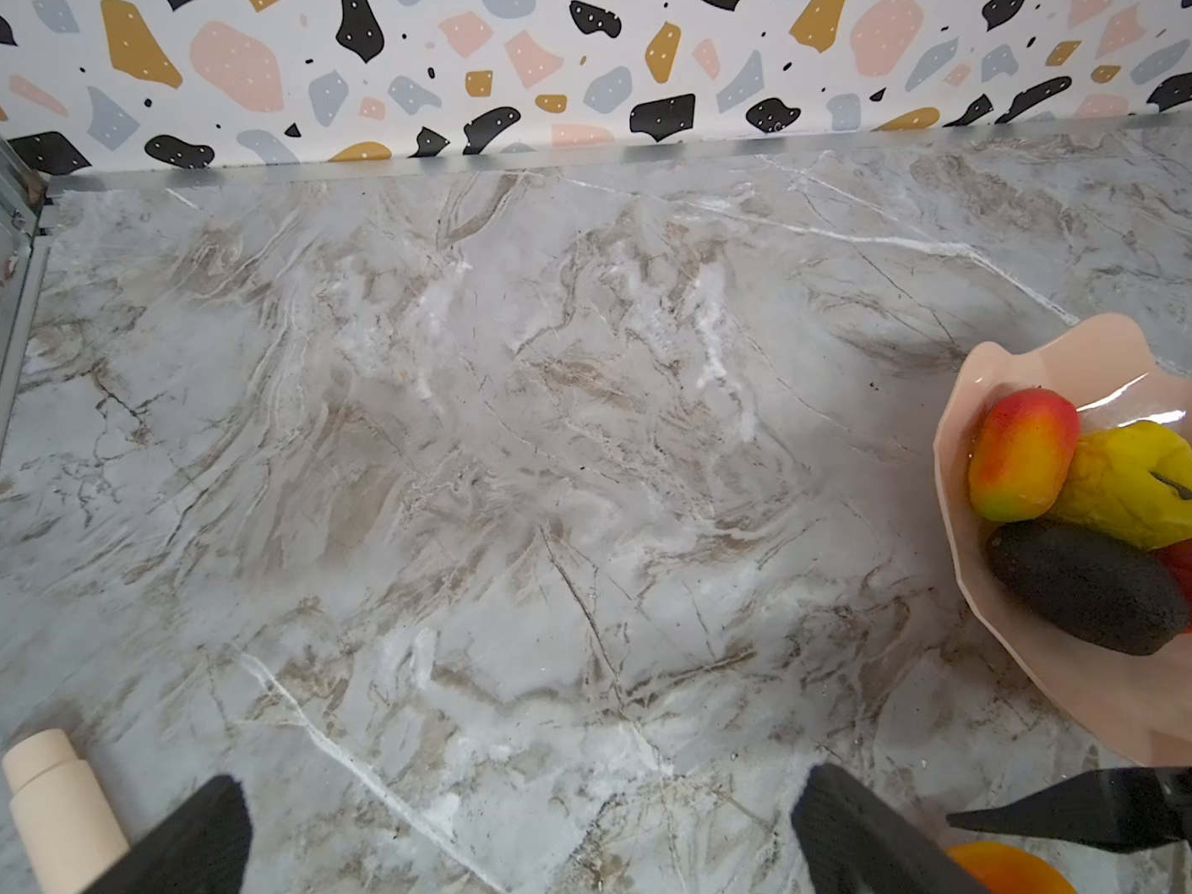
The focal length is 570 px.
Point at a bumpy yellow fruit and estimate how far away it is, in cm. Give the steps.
Position in the image: (1137, 487)
Edge pixels: (1120, 539), (1160, 425)
Apparent span = sqrt((1160 - 1120)**2 + (539 - 425)**2) = 121 px
True span ~ 6.3 cm
Depth = focal length * true span / apparent span = 570 * 6.3 / 121 = 29.7 cm
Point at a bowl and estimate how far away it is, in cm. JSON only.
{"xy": [1171, 722], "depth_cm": 29.6}
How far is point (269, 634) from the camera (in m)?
0.31
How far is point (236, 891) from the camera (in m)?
0.09
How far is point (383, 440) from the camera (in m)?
0.35
